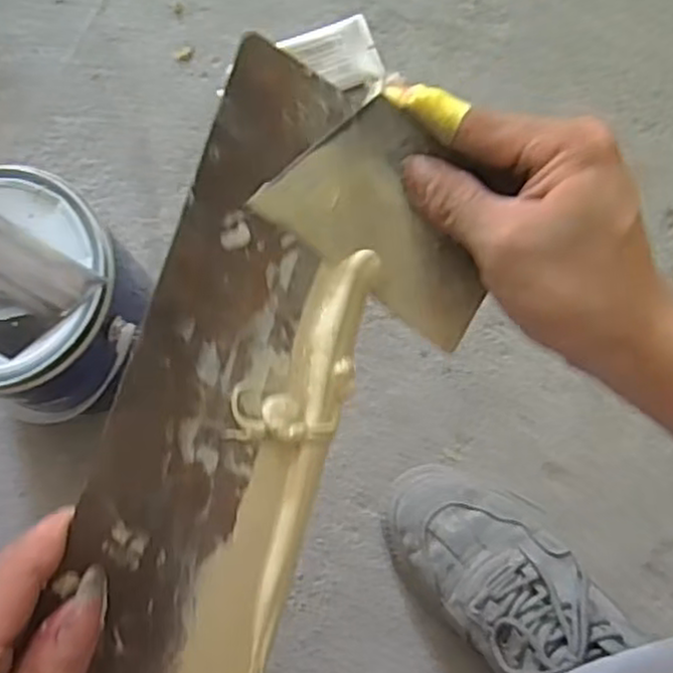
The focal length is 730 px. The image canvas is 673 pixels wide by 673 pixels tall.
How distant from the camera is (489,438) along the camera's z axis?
0.59m

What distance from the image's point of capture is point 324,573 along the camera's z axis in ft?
1.88

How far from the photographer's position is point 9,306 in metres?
0.45

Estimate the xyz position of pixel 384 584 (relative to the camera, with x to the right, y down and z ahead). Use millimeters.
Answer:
(36, 194, 566)

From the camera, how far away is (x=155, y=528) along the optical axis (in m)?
0.25

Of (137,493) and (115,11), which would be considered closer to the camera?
(137,493)

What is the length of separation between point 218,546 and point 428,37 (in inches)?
20.83

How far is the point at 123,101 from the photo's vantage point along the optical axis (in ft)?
2.15

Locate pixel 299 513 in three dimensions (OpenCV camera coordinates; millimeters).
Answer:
(-15, 68, 279)

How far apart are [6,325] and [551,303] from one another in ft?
1.09

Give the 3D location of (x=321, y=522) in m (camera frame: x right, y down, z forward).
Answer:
(-0.014, 0.151, 0.585)

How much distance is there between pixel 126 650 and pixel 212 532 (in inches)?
1.92

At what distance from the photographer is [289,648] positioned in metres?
0.56

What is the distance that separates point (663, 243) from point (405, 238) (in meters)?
0.38

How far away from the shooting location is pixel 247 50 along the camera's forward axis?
0.30m

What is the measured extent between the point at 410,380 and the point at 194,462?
1.179 ft

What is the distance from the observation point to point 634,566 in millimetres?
573

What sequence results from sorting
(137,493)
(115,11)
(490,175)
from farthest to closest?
(115,11)
(490,175)
(137,493)

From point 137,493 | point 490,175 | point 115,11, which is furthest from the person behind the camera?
point 115,11

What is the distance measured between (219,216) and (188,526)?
117mm

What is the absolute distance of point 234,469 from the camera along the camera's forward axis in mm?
270

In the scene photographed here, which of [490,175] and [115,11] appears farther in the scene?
[115,11]
